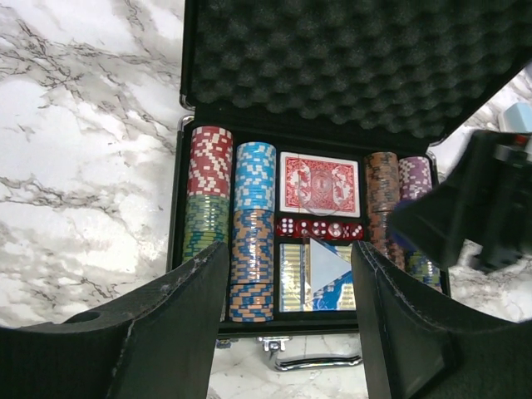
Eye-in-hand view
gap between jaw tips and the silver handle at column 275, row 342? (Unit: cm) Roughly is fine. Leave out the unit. 21
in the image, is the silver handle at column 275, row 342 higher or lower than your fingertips lower
